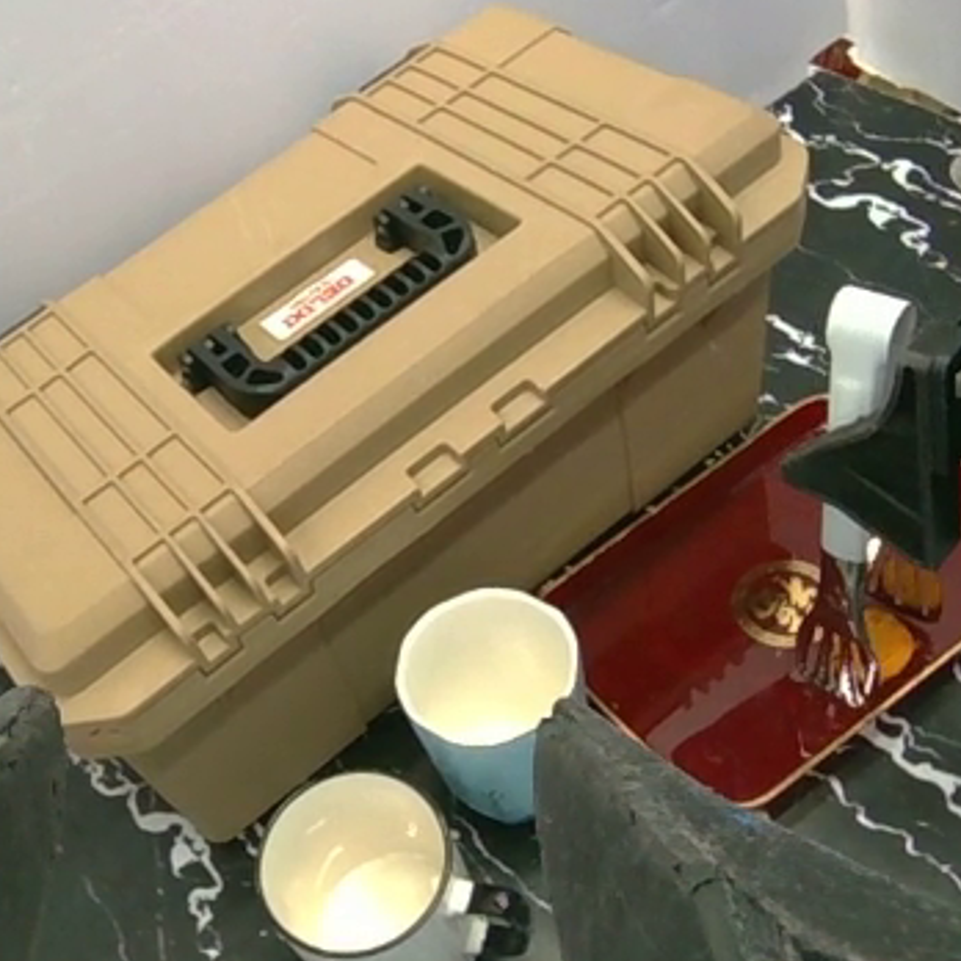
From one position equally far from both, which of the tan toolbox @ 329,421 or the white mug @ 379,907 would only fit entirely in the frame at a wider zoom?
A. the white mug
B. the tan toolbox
B.
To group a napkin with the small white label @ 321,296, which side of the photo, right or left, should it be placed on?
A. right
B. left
B.
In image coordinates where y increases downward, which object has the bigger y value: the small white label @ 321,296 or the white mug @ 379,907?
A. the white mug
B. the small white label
A.
